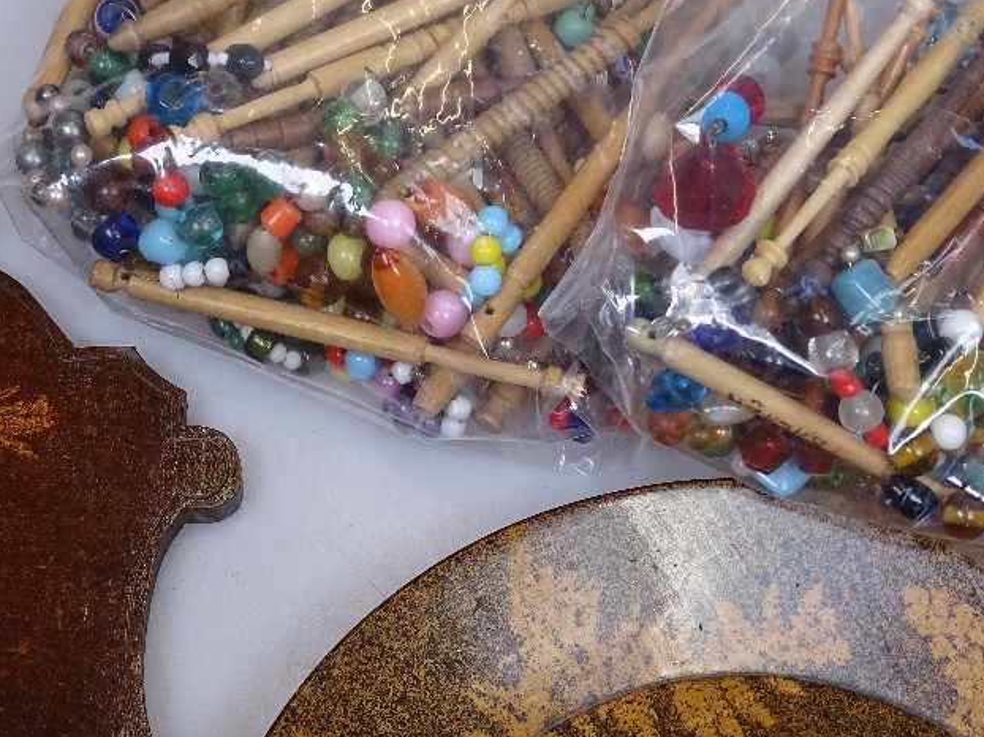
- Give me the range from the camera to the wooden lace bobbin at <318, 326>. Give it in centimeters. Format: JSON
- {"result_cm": 45.7}
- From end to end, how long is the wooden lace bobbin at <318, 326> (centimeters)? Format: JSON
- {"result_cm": 9.6}
